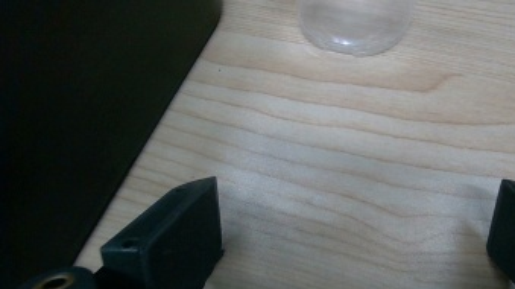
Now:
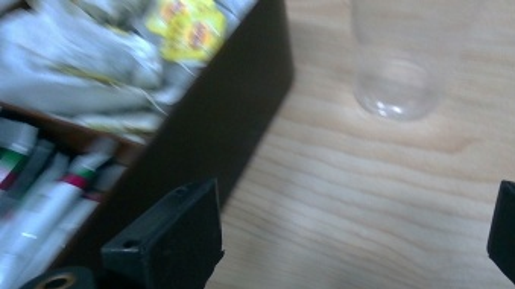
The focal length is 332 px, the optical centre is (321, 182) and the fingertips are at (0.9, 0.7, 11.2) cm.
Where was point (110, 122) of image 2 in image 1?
out of view
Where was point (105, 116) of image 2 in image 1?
out of view
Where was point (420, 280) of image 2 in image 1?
[392, 256]
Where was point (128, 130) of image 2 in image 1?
out of view
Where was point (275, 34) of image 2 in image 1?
out of view
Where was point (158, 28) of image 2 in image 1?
out of view
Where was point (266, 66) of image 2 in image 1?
out of view
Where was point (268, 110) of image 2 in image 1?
[190, 54]
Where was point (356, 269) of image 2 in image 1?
[306, 249]
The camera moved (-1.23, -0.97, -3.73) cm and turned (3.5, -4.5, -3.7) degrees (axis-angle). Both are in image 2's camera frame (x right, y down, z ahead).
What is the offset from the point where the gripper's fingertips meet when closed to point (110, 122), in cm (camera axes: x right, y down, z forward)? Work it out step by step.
Match in image 1: out of view, so can't triangulate
Estimated depth ≈ 12.3 cm
Right of the camera = (x - centre x) × depth / focal length = (110 - 321) × 12.3 / 332 = -7.8 cm
Down from the camera = (y - centre y) × depth / focal length = (122 - 182) × 12.3 / 332 = -2.2 cm
From the fingertips = (right, down, depth) - fingertips = (-7.8, -2.2, 12.3) - (0.9, 0.7, 11.2) = (-8.7, -2.9, 1.1) cm
Between the fingers? no
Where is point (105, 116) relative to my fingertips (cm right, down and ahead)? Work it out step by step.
Match in image 1: out of view, so can't triangulate
Estimated depth ≈ 12.5 cm
Right of the camera = (x - centre x) × depth / focal length = (105 - 321) × 12.5 / 332 = -8.1 cm
Down from the camera = (y - centre y) × depth / focal length = (116 - 182) × 12.5 / 332 = -2.5 cm
From the fingertips = (right, down, depth) - fingertips = (-8.1, -2.5, 12.5) - (0.9, 0.7, 11.2) = (-9.0, -3.2, 1.3) cm
Between the fingers? no
